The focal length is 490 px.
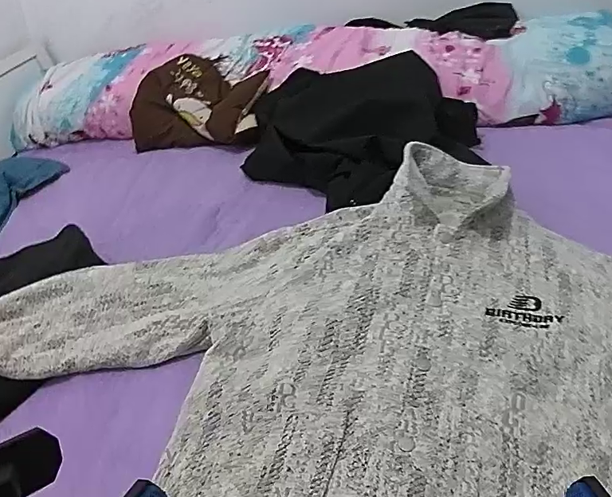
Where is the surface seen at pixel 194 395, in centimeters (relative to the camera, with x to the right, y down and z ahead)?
(-13.4, 16.9, 55.5)

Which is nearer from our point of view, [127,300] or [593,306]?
[593,306]

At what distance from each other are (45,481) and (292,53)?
4.315 ft

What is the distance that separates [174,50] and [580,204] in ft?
4.135

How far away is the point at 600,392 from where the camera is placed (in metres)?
0.430

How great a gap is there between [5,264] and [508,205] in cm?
85.7

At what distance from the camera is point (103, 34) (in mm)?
1676

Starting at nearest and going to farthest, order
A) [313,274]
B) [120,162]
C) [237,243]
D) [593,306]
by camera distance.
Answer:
[593,306]
[313,274]
[237,243]
[120,162]

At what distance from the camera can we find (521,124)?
105.7cm

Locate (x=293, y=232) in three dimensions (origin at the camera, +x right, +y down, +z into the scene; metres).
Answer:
(-0.020, -0.026, 0.778)

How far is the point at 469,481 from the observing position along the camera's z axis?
0.410 meters

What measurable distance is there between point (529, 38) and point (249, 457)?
1162mm

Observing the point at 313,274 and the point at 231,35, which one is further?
the point at 231,35

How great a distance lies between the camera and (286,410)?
51.6cm

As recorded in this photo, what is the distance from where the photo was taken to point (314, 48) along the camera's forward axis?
127.5 cm

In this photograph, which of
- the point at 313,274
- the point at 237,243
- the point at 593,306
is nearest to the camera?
the point at 593,306

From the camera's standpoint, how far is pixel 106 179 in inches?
47.82

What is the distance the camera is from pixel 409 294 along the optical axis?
61.2 cm

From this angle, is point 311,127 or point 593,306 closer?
point 593,306

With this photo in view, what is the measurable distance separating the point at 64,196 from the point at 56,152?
0.385 m

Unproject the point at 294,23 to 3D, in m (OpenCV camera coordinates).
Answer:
(-0.055, -0.742, 1.495)

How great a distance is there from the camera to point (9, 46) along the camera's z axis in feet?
5.387

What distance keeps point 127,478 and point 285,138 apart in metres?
0.706
